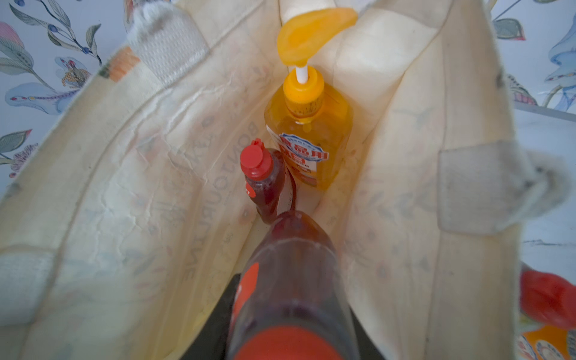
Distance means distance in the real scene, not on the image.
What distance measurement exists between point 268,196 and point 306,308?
141mm

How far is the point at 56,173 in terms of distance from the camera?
95 mm

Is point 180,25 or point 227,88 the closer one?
point 180,25

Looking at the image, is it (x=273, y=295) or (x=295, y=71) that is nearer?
(x=273, y=295)

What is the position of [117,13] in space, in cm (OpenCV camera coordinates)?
(-38.6, -34.9, 47.2)

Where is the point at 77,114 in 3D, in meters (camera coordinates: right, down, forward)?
(-0.095, -0.025, 0.094)

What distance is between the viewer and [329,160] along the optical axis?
0.667ft

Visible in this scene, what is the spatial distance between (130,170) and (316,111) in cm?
13.9

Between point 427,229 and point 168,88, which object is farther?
point 168,88

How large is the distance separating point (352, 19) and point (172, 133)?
138 mm

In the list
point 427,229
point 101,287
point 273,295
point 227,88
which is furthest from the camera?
point 227,88

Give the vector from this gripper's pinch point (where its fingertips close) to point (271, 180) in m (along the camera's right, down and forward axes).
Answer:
(-0.010, -0.044, 0.093)

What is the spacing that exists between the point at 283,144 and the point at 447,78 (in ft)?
0.438

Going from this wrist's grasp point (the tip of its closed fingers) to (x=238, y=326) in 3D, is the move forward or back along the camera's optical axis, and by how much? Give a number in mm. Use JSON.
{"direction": "back", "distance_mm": 33}

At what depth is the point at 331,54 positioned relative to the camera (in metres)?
0.156

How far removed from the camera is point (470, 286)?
0.076m

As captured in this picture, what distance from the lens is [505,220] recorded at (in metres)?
0.072

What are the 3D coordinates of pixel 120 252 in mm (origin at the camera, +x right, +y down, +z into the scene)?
(-106, 49, 132)

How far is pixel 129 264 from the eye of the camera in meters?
0.138

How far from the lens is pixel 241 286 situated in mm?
70

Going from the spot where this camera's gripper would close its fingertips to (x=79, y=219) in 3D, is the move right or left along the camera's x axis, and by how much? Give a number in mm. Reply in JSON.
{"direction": "left", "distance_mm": 110}

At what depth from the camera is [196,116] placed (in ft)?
0.507

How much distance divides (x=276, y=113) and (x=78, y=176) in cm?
14.5

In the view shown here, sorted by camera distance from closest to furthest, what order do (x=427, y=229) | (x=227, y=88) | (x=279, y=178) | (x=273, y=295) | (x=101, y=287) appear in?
(x=273, y=295), (x=427, y=229), (x=101, y=287), (x=227, y=88), (x=279, y=178)

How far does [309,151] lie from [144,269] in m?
0.158

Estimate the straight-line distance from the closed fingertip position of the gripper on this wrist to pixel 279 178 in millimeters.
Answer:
110

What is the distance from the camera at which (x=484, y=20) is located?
3.43 inches
